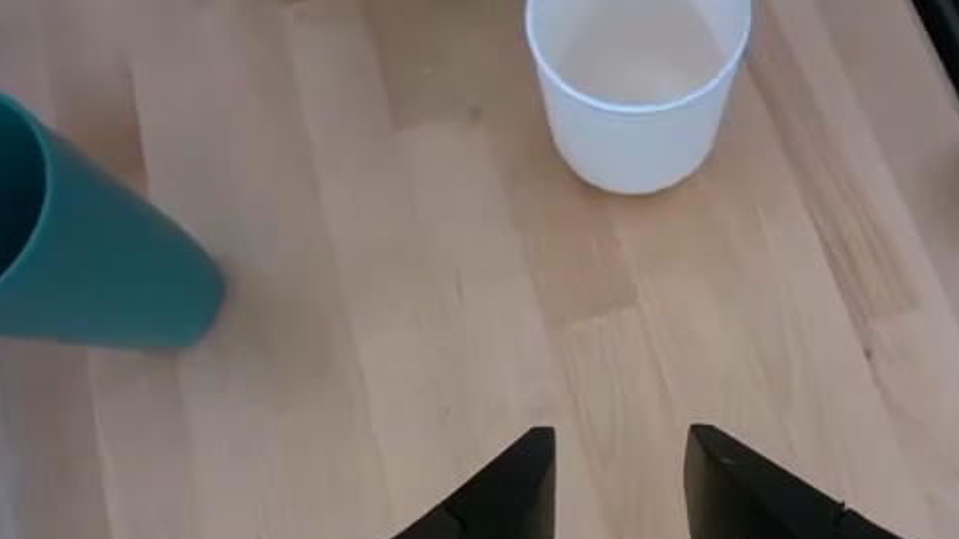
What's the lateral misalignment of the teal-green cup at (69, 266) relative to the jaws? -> 18.6 cm to the left
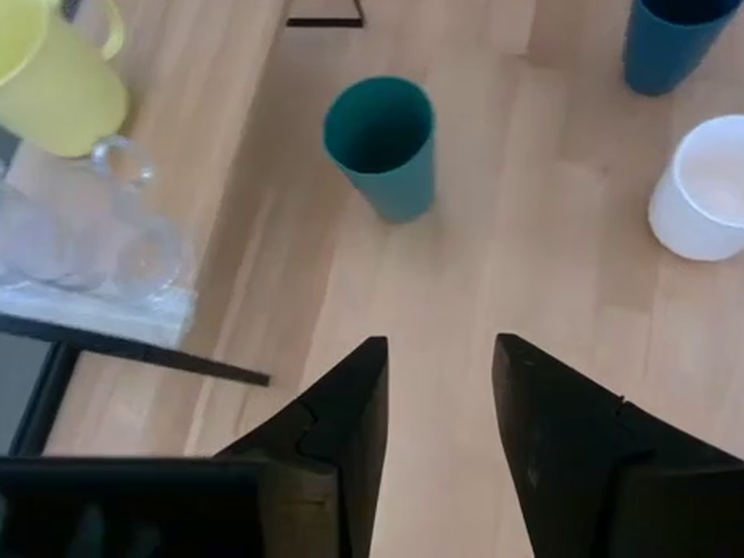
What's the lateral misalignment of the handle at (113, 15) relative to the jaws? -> 23.5 cm to the left
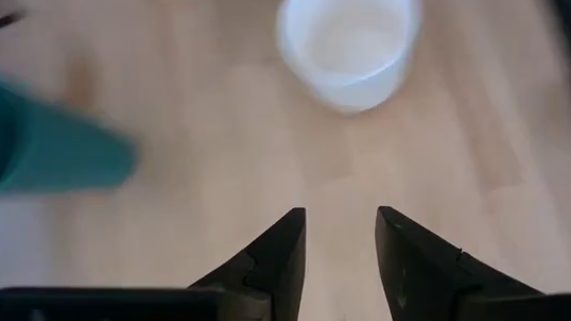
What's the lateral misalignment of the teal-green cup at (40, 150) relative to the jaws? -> 19.0 cm to the left
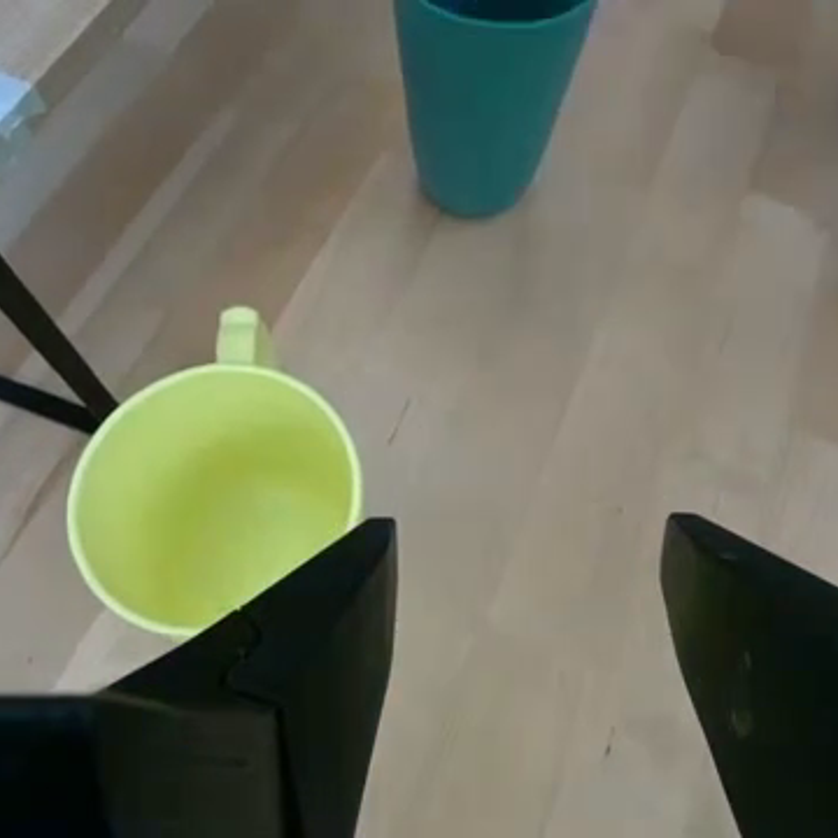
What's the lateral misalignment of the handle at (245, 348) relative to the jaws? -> 7.9 cm to the left
